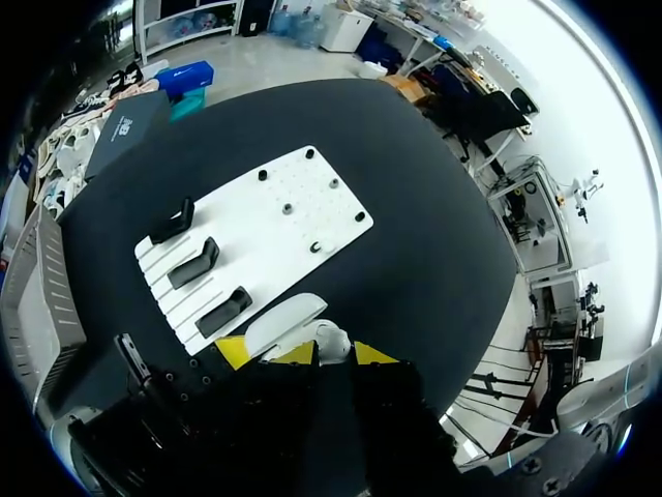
Prompt: is the spot at (174, 114) more distant from the lens than the white board located at (280, 222)
Response: yes

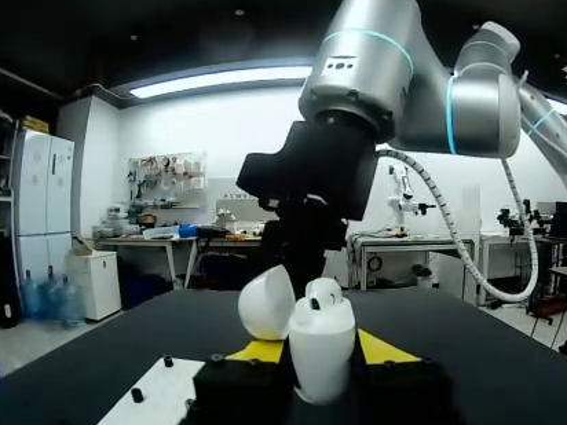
Prompt: is the spot at (390, 167) more distant from the lens than the spot at (146, 377)
Response: yes

